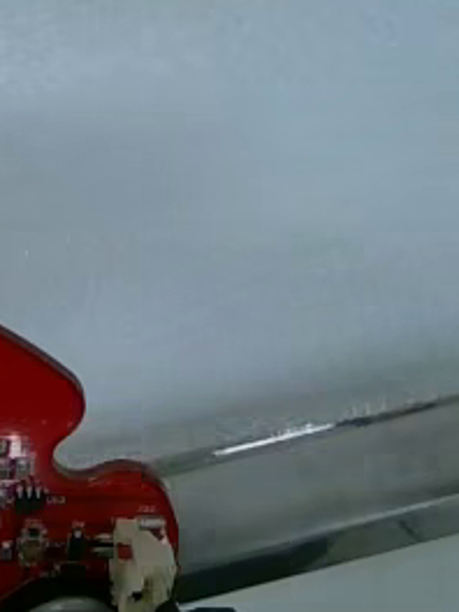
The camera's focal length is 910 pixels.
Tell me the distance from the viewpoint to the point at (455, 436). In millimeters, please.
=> ~233mm
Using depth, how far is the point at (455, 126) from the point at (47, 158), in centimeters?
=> ~8.8cm
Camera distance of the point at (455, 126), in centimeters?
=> ~20.1cm
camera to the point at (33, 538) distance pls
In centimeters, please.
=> ~10.6cm
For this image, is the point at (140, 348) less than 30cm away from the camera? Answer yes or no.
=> yes
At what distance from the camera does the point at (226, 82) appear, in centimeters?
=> ~17.8cm
